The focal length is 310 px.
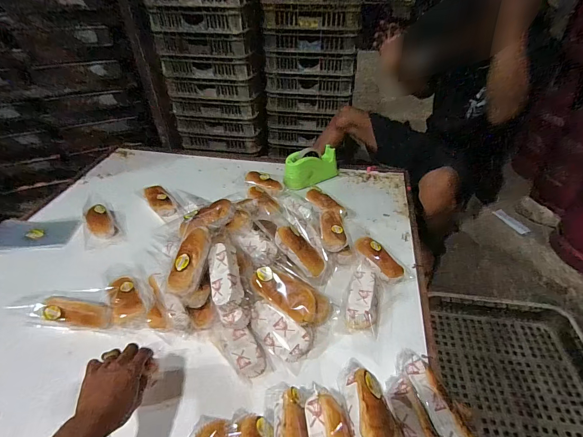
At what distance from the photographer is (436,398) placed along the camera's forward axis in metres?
0.460

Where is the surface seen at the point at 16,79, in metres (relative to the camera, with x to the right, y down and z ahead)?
(-1.111, -0.563, 1.271)

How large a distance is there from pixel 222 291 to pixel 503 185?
52.87 inches

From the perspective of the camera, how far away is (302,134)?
1.506 m

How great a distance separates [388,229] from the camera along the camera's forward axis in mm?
911

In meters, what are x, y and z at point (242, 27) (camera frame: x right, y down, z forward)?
(-0.184, -0.719, 1.182)

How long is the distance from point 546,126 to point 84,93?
200.3cm

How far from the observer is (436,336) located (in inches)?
37.12

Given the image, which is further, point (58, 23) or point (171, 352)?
point (58, 23)

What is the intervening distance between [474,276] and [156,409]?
1.058 m

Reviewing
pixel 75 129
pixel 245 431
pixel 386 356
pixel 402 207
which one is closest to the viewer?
pixel 245 431

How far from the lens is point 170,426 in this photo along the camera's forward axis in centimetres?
55.0

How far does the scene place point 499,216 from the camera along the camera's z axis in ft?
4.453

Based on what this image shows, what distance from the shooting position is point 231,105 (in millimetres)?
1375

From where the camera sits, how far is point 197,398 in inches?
23.01

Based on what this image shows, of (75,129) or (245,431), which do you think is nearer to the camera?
(245,431)

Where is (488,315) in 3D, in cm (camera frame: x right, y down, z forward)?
(60.0, 29.4, 95.8)

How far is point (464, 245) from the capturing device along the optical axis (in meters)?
1.149

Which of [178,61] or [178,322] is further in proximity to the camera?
[178,61]

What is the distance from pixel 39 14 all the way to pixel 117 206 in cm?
85.3

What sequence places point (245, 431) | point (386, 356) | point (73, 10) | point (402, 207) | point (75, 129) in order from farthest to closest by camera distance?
point (75, 129), point (73, 10), point (402, 207), point (386, 356), point (245, 431)

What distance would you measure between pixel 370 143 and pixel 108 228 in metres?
0.975

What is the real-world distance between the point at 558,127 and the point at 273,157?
120.5 cm
